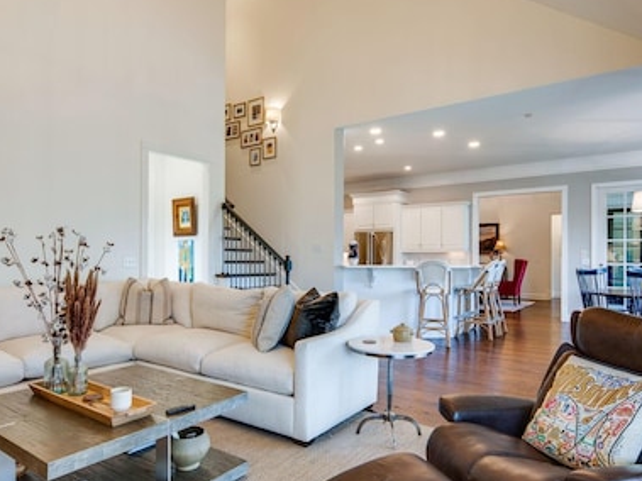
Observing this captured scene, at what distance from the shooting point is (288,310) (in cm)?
327

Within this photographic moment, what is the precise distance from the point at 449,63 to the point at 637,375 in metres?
4.20

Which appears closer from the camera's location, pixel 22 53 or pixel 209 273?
pixel 22 53

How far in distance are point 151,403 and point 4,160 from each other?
3348 mm

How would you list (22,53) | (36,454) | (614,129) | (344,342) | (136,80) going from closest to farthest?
(36,454)
(344,342)
(22,53)
(136,80)
(614,129)

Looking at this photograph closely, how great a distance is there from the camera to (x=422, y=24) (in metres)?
5.42

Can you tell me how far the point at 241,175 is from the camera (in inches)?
288

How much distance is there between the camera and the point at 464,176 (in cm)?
960

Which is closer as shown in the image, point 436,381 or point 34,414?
point 34,414

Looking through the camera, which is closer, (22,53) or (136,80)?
(22,53)

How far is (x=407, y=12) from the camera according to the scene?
5.55 meters

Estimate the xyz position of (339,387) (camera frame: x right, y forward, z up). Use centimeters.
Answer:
(11, 304, -96)

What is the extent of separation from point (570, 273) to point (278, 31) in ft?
20.2

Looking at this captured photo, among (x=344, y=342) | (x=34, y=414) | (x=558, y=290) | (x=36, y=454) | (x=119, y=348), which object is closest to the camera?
(x=36, y=454)

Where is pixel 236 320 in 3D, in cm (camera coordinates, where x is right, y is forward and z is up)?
(-71, 384, -67)

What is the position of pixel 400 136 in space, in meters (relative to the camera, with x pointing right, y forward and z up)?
(1.13, 6.82, 1.49)

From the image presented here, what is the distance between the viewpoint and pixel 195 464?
2.30 m

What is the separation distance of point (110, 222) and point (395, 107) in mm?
3511

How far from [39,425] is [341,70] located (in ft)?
17.6

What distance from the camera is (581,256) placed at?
319 inches

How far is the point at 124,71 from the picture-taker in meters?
5.25

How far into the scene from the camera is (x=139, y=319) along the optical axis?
14.3 ft

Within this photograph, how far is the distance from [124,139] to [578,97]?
16.3ft
